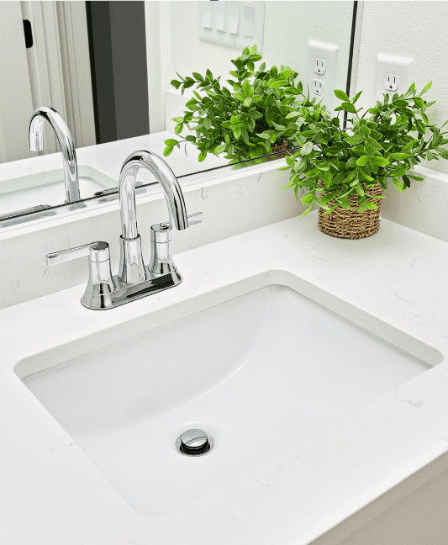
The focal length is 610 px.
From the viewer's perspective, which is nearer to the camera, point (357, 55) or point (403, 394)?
point (403, 394)

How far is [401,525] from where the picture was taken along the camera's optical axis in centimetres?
72

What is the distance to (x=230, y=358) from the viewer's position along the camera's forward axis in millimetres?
1029

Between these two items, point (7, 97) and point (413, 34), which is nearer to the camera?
point (7, 97)

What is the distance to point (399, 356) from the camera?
0.92 m

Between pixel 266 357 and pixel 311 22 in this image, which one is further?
pixel 311 22

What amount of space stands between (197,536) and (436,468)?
28cm

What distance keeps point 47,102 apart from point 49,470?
0.55 m

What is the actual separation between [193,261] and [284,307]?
0.18 meters

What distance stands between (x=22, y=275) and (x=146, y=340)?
22cm

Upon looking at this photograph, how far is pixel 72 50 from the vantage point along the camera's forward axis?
919 mm

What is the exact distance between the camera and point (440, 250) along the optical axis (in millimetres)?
1138

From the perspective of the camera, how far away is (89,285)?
0.95m

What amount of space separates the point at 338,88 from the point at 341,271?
43 cm

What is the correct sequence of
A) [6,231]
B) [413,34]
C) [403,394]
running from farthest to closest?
1. [413,34]
2. [6,231]
3. [403,394]

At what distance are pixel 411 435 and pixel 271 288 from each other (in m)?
0.43

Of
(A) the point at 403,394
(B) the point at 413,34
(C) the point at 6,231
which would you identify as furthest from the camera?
(B) the point at 413,34

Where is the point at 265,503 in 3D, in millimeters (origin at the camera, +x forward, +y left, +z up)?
(613, -42, -233)

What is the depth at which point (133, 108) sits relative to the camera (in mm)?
1024

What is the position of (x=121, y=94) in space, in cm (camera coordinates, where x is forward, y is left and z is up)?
(100, 17, 29)

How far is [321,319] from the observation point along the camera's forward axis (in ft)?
3.34

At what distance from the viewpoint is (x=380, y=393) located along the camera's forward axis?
0.92 meters

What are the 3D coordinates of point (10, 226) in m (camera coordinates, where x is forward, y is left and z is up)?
(0.93, 0.33, 0.07)
